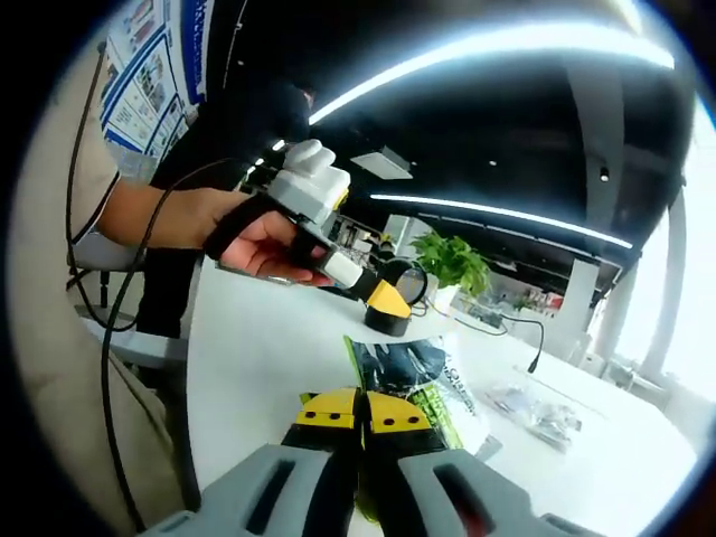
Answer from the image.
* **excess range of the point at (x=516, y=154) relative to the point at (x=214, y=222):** 207 cm
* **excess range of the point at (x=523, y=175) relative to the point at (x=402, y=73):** 91 cm
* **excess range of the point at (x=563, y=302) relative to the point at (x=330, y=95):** 129 cm
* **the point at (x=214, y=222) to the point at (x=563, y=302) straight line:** 574 cm
